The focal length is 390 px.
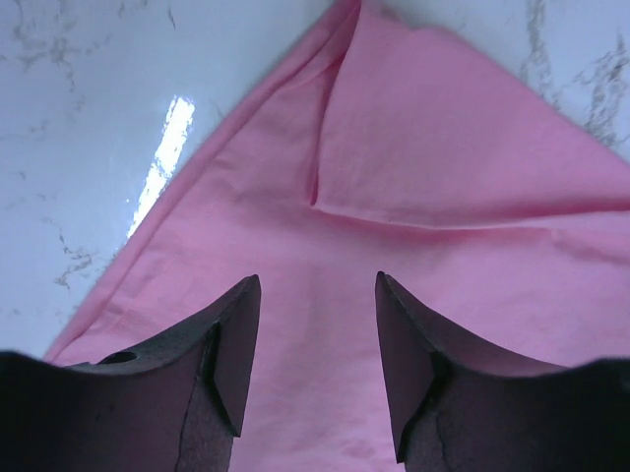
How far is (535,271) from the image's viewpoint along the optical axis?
267 mm

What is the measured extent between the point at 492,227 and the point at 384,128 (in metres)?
0.097

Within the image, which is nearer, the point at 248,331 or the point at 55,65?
the point at 248,331

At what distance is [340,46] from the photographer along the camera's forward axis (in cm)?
19.5

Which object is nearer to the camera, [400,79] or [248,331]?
[248,331]

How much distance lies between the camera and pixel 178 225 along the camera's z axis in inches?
8.21

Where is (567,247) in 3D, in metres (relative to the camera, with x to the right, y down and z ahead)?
(0.172, 0.006, 0.265)

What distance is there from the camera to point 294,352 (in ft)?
0.821

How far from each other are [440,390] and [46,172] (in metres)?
0.205

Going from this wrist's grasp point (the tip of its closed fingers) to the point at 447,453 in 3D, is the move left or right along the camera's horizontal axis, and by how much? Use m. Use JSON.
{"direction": "right", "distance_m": 0.025}

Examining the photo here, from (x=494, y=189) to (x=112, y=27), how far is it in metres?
0.224

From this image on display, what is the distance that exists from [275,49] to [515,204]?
17.3cm

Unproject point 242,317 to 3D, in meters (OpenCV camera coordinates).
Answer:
(-0.023, 0.023, 0.114)

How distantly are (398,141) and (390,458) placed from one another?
24.2 centimetres

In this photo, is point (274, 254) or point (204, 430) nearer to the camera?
point (204, 430)

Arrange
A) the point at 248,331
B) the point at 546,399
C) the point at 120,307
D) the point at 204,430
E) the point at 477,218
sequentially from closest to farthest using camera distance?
1. the point at 546,399
2. the point at 204,430
3. the point at 248,331
4. the point at 120,307
5. the point at 477,218

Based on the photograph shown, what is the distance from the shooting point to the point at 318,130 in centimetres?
20.7

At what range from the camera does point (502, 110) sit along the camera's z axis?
22.4cm

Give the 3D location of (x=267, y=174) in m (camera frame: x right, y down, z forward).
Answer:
(-0.029, -0.035, 0.209)

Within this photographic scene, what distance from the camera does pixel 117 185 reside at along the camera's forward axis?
19.6 cm

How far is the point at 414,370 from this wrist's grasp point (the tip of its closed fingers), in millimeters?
67

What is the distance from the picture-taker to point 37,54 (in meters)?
0.172

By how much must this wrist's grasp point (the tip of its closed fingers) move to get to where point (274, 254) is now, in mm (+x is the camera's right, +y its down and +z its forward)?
(-25, -9, 76)

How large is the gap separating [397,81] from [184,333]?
17.5cm

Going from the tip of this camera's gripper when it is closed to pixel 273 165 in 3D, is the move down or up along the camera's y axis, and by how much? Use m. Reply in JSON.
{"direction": "up", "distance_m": 0.058}

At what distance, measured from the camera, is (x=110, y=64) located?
17.9 centimetres

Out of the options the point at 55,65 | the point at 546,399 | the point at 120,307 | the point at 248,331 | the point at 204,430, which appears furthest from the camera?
the point at 120,307
